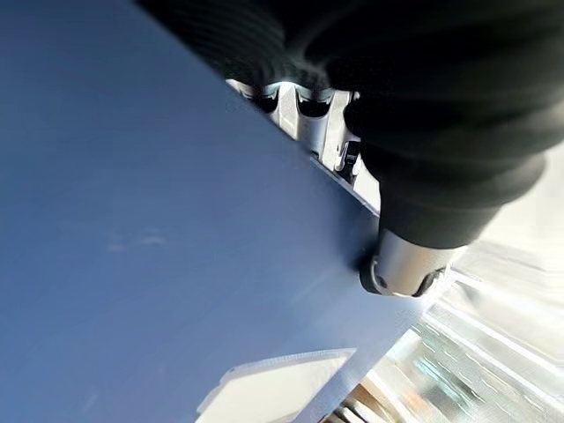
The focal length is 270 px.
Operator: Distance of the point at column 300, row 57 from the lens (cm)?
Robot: Its depth is about 6.3 cm.
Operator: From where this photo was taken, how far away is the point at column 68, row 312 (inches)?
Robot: Depth: 2.4 in.
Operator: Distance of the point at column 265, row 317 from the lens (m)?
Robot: It's roughly 0.102 m from the lens.
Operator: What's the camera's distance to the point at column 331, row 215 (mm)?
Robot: Maybe 98 mm.
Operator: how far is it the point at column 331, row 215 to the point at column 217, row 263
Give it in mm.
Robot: ~44 mm
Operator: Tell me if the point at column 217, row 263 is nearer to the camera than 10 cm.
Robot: yes
